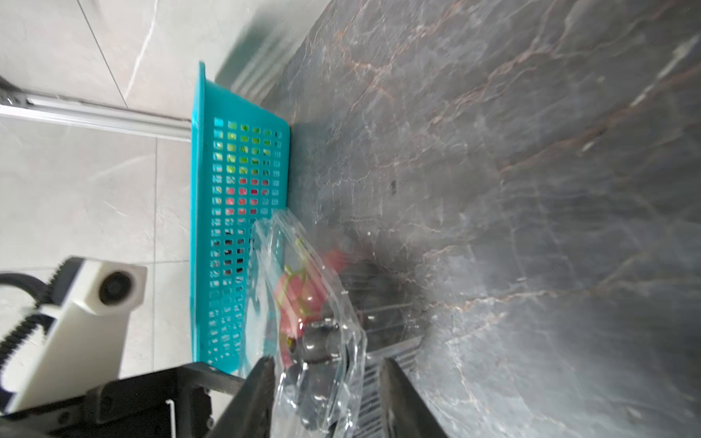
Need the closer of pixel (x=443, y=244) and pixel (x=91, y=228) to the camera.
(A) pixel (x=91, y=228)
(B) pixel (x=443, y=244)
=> (B) pixel (x=443, y=244)
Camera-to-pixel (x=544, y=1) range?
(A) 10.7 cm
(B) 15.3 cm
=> (A) 10.7 cm
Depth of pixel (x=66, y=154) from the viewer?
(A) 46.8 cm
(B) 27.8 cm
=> (A) 46.8 cm
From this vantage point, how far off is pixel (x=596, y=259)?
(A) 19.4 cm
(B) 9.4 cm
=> (B) 9.4 cm
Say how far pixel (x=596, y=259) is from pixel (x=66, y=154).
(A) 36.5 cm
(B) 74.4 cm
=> (B) 74.4 cm
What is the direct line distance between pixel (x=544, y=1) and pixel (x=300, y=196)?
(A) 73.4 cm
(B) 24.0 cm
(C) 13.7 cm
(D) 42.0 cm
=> (B) 24.0 cm
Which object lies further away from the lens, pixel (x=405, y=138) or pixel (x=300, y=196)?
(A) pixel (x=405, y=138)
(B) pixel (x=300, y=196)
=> (B) pixel (x=300, y=196)
